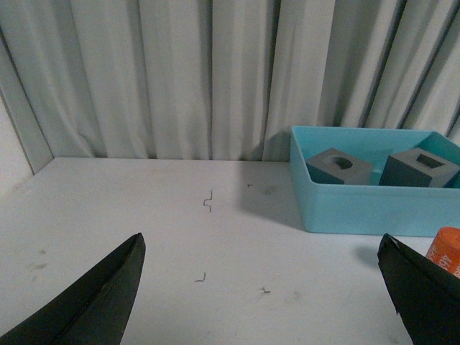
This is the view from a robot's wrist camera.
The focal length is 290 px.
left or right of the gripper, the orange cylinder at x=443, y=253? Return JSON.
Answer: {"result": "right"}
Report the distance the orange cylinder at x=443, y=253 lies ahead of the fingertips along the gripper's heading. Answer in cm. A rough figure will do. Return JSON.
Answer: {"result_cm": 18}
